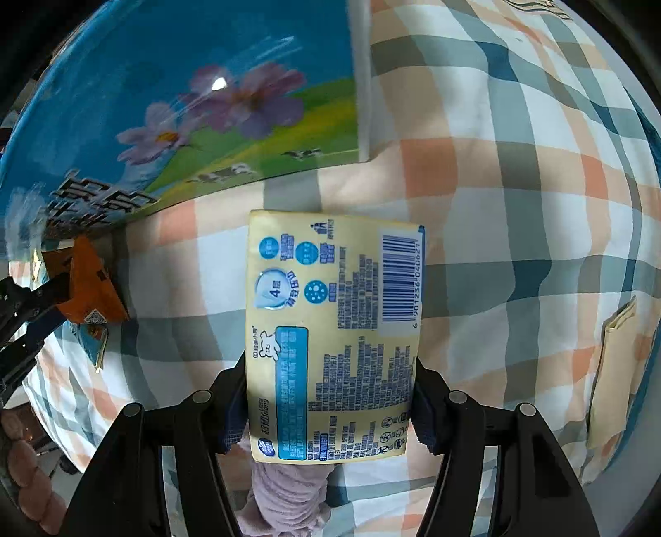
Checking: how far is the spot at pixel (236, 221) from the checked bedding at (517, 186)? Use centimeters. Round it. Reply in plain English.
The estimated distance from the checked bedding at (517, 186) to the spot at pixel (236, 221) is 19 cm.
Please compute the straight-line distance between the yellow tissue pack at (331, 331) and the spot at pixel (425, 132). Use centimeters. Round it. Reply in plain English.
The actual distance between the yellow tissue pack at (331, 331) and the spot at pixel (425, 132) is close to 14 cm.
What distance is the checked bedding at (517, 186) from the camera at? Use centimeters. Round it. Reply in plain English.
Looking through the camera, the checked bedding at (517, 186) is about 13 cm away.
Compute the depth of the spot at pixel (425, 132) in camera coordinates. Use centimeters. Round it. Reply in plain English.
The camera depth at the spot at pixel (425, 132) is 14 cm.
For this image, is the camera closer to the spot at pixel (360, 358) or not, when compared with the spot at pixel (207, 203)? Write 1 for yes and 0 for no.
1
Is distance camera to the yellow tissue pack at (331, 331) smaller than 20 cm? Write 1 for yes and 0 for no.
1
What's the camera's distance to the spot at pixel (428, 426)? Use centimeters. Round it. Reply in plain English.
Along the camera's viewing axis, the spot at pixel (428, 426) is 7 cm out.
